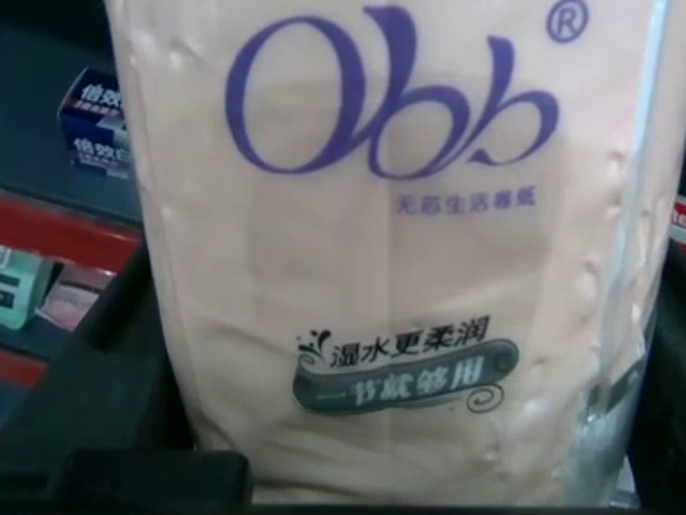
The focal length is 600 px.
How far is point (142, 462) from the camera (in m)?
0.067
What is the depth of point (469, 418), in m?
0.076
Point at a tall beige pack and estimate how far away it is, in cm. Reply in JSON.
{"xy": [408, 40], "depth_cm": 5.6}
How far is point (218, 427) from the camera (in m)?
0.080
